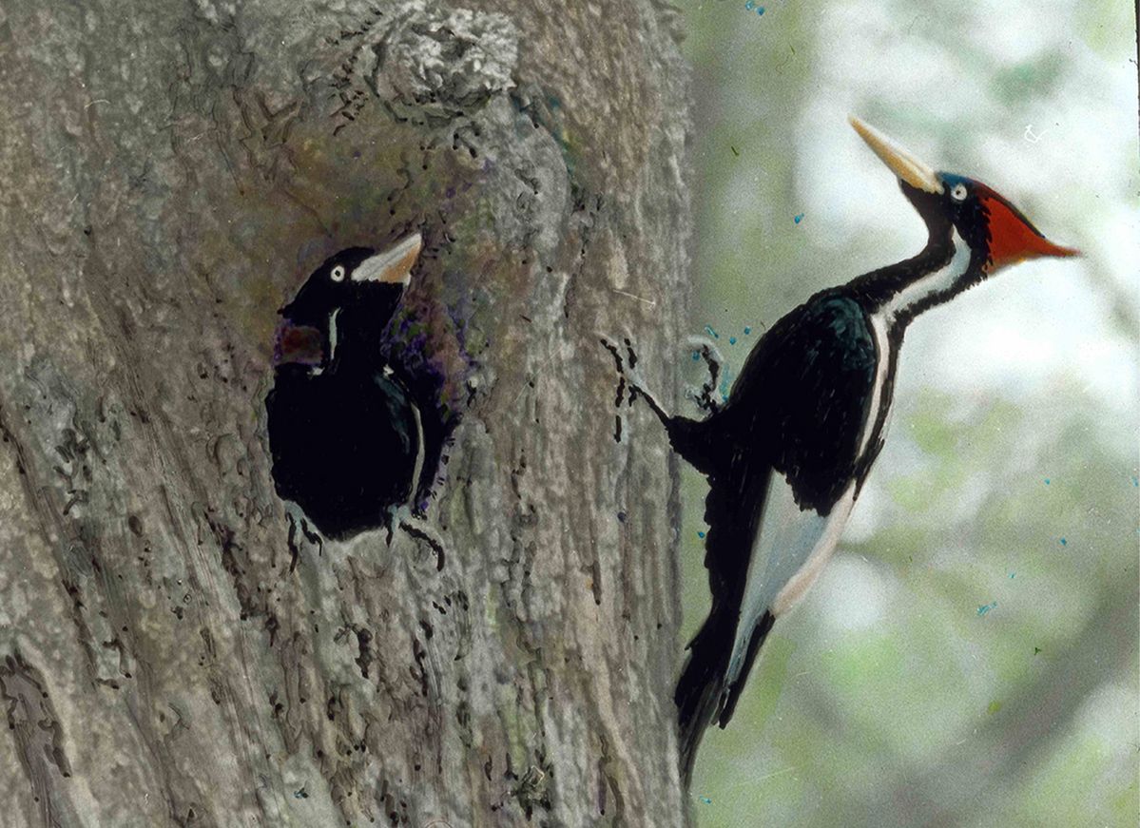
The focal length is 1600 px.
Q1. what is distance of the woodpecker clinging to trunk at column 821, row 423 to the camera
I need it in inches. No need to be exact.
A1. Maybe 40 in.

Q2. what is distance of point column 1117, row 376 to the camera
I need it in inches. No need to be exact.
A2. Maybe 42 in.

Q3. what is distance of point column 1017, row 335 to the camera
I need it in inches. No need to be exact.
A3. Maybe 42 in.

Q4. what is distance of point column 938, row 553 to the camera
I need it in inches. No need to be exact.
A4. Maybe 41 in.

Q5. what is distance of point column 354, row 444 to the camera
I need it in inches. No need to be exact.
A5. Maybe 38 in.

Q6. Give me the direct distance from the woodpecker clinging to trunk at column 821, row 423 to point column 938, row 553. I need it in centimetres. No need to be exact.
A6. I'd say 12 cm.

